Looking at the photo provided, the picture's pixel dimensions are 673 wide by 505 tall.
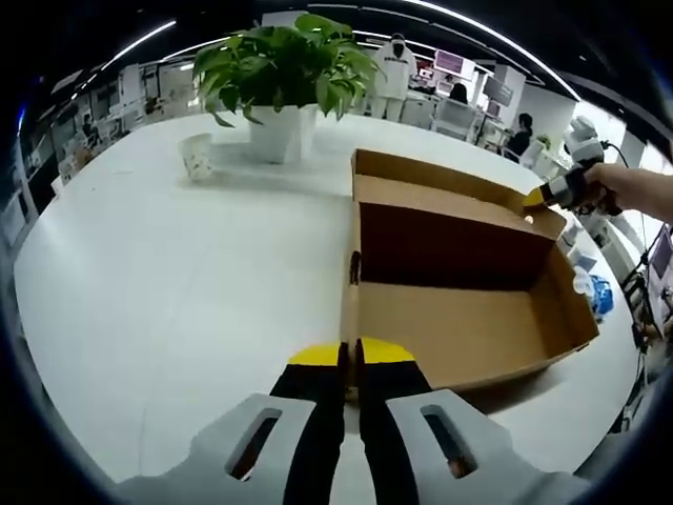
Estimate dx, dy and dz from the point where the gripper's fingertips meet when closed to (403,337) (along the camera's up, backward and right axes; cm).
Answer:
(-3.7, -6.8, 5.7)

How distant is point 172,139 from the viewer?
55.6 cm

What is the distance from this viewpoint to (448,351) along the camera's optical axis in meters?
0.181

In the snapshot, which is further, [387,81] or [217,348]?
[387,81]

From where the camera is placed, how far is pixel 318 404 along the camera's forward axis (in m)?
0.060

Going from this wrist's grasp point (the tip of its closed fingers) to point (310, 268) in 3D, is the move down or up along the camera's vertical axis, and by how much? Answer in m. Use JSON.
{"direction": "up", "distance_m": 0.022}

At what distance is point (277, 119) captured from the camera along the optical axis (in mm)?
349

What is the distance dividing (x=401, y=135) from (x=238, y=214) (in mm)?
637

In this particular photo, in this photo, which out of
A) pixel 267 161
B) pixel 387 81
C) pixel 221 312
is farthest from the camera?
pixel 387 81

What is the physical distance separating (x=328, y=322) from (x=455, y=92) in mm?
2875

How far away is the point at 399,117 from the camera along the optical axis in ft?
7.875

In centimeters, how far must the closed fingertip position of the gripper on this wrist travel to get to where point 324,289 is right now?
11.2

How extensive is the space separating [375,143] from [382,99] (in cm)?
220.6

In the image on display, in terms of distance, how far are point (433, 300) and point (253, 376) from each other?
0.197 meters

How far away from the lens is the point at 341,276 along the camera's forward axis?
0.250m

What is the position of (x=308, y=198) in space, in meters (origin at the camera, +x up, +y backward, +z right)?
(0.073, -0.349, -0.060)

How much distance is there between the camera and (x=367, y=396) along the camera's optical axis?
66 millimetres

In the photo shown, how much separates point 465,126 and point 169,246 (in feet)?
9.165

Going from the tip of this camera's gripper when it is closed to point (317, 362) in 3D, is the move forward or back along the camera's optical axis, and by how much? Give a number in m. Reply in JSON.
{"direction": "back", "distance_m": 0.038}

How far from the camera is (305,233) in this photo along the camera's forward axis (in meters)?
0.292

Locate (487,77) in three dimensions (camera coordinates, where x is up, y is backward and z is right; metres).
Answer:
(2.602, -2.194, 2.211)

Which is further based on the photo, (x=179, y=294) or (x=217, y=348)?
(x=179, y=294)

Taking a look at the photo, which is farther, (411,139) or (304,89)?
(411,139)

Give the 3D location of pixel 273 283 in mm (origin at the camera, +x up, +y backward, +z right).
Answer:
(-43, -231, -78)

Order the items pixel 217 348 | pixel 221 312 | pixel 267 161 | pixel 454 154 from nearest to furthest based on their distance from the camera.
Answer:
pixel 217 348 → pixel 221 312 → pixel 267 161 → pixel 454 154

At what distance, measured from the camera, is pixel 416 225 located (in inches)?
8.00

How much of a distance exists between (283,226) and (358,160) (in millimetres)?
149
